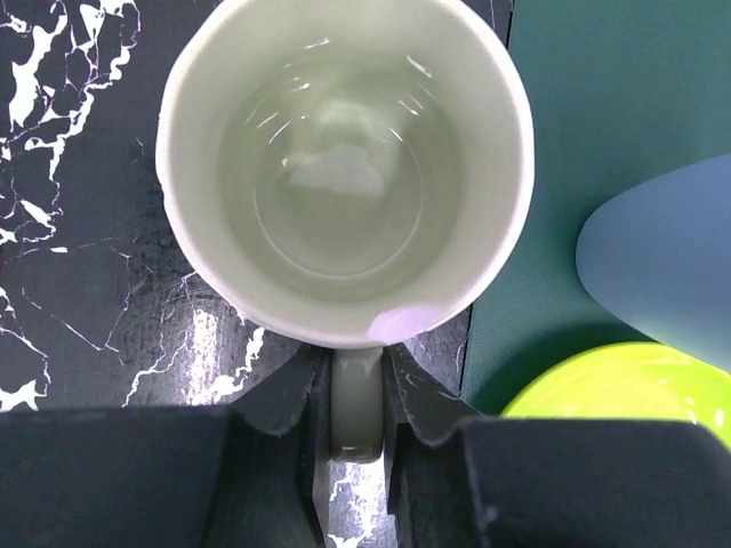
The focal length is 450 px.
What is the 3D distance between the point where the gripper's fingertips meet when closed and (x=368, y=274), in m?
0.021

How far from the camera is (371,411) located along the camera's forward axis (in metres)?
0.110

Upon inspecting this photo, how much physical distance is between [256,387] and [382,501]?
0.470 feet

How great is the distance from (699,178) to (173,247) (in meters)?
0.187

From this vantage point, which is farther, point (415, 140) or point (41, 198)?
point (41, 198)

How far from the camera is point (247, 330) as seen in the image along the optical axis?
19.1 centimetres

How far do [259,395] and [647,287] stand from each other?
130 millimetres

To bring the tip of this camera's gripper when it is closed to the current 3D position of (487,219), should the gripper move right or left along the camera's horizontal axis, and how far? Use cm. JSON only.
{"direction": "right", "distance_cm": 3.3}

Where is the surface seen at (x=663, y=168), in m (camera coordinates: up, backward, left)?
(0.049, -0.198, -0.133)

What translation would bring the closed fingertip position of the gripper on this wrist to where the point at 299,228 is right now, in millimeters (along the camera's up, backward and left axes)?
(37, -8, 22)

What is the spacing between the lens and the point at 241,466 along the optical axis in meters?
0.045

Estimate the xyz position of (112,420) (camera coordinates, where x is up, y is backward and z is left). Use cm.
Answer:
(-1.1, -3.3, 1.9)

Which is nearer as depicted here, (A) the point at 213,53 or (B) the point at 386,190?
(A) the point at 213,53

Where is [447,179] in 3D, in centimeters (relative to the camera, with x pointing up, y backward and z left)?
(3.1, -13.8, -2.5)

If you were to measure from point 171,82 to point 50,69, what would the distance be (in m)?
0.119

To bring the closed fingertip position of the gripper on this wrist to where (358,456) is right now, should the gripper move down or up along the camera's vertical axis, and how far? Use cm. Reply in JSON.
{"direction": "down", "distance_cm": 2.5}

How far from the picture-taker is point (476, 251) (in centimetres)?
11.5

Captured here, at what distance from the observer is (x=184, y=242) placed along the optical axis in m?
0.098

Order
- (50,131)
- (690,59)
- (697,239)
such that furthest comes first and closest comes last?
(690,59) > (50,131) > (697,239)

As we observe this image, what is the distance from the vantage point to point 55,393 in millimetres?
185

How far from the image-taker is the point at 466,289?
10.8cm

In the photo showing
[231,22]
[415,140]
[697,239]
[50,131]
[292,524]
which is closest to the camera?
[292,524]

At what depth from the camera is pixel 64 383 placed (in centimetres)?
18.5

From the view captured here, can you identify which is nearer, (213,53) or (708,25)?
(213,53)

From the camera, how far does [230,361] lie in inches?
7.52

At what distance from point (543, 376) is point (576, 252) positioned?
56 millimetres

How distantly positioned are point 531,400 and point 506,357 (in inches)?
0.85
